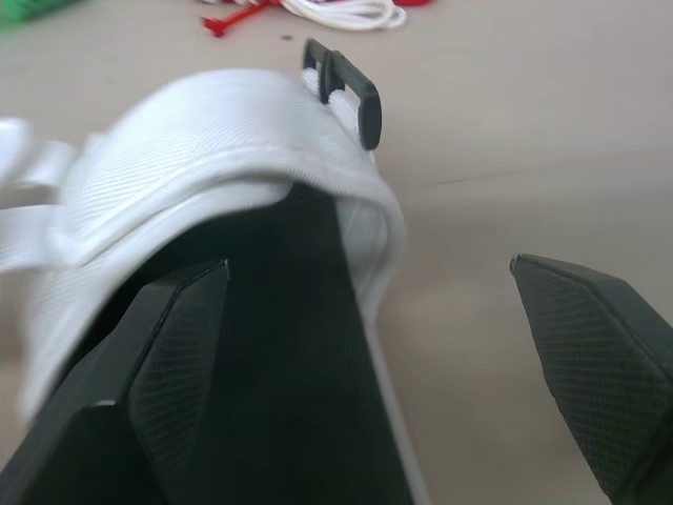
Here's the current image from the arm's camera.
As for point (447, 196) and point (72, 214), the farther away is point (447, 196).
As for point (439, 451) and point (611, 428), the farther away is point (439, 451).
As for point (162, 412) and point (494, 177), the farther away is point (494, 177).
